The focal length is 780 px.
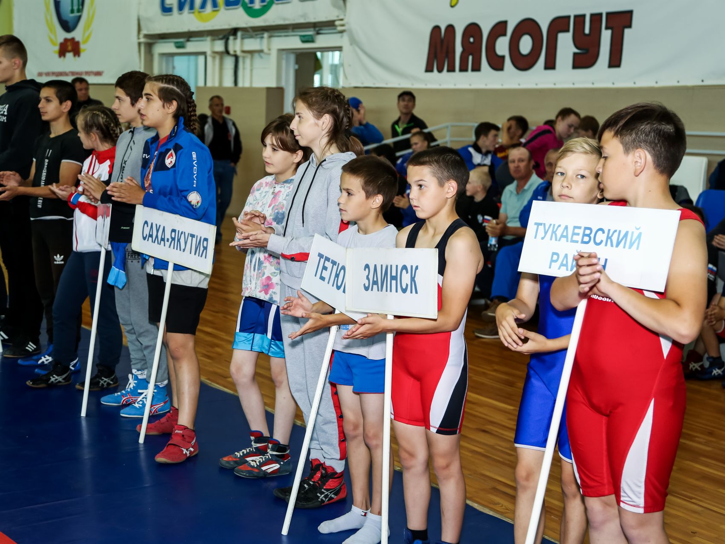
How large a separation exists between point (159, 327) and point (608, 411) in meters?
2.08

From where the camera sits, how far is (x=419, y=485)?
2.37 metres

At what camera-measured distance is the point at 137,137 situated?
11.3 feet

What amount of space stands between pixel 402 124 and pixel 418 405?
265 inches

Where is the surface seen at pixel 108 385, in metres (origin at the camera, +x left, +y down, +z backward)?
(1.30, 0.58, -3.96)

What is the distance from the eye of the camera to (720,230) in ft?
16.4

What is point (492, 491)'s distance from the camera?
3.00 m

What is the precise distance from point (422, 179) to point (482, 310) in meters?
4.31

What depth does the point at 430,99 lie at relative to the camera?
29.7 ft

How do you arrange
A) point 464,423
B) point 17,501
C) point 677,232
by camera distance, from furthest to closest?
point 464,423 > point 17,501 > point 677,232

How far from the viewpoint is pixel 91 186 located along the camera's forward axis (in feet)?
11.2

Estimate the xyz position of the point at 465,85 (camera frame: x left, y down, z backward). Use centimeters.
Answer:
(-106, -191, -801)

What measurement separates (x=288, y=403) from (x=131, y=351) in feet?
3.73

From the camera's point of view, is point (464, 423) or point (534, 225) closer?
point (534, 225)

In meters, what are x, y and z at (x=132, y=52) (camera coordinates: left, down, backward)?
(3.61, -3.43, -12.16)

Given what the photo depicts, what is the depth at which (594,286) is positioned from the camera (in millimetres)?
1698

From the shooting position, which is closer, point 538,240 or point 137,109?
point 538,240

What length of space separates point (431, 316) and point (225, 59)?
34.2ft

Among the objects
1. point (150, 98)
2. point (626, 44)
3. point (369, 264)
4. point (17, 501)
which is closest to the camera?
point (369, 264)

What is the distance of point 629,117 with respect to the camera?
68.4 inches

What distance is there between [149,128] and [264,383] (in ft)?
5.11

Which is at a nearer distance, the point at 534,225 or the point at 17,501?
the point at 534,225

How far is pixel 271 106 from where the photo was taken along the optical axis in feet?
35.7
